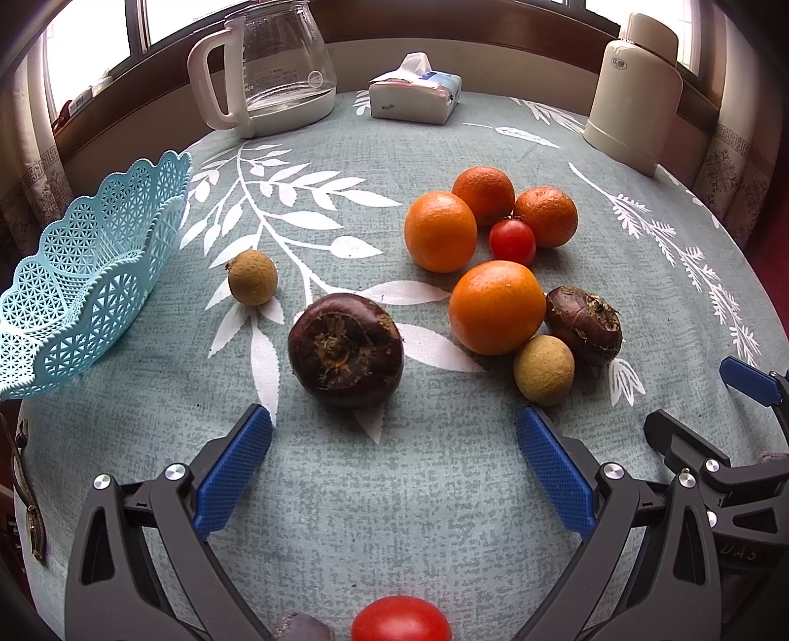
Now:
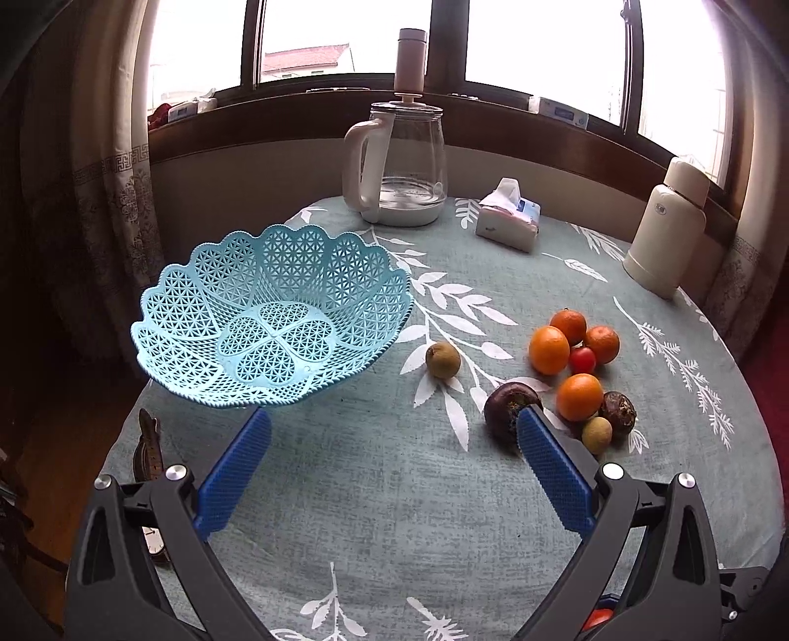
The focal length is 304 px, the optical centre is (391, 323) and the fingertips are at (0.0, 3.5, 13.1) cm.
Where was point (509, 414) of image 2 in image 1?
[320, 359]
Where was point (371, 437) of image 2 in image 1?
[154, 409]
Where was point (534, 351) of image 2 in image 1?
[409, 233]
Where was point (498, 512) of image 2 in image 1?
[310, 541]
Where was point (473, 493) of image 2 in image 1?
[269, 502]
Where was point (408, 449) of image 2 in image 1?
[189, 426]
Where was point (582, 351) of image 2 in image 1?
[507, 226]
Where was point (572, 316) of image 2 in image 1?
[484, 174]
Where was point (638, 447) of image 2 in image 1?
[627, 393]
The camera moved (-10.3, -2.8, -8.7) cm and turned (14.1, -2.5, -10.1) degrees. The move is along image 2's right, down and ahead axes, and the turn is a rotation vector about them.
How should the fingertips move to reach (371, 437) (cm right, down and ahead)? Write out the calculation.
In image 1: (154, 409)
Lens distortion: too large to triangulate
Depth: about 18.8 cm
Right of the camera: about -1.3 cm
Down from the camera: about 7.4 cm
From the fingertips = (right, down, depth) - fingertips = (-1.3, 7.4, 18.8) - (0.0, 3.5, 13.1) = (-1.3, 3.9, 5.7) cm
Would the fingertips close on that exact spot? no
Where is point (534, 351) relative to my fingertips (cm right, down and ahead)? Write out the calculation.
In image 1: (409, 233)
Lens distortion: too large to triangulate
Depth: about 23.7 cm
Right of the camera: about 12.1 cm
Down from the camera: about 2.4 cm
From the fingertips = (right, down, depth) - fingertips = (12.1, 2.4, 23.7) - (0.0, 3.5, 13.1) = (12.1, -1.1, 10.6) cm
Would the fingertips close on that exact spot? no
